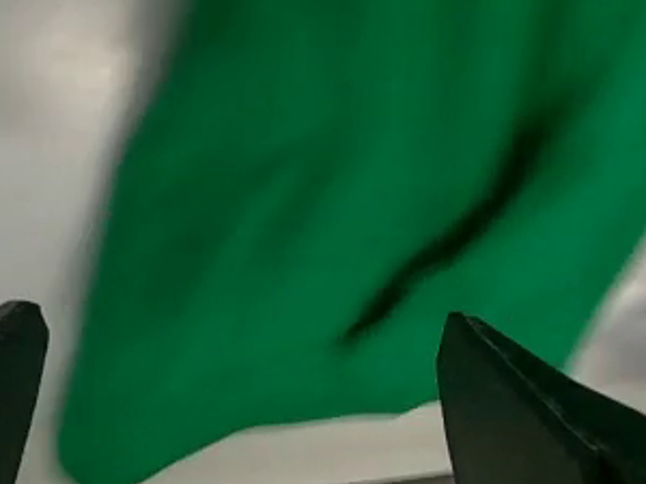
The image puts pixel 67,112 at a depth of 7.0 inches.
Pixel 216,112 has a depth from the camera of 7.6 inches.
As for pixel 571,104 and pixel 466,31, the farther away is pixel 571,104.
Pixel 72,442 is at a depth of 9.5 inches.
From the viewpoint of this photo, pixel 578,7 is 9.1 inches away.
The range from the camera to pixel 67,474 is 9.8 inches.
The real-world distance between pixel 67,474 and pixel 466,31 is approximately 6.7 inches.
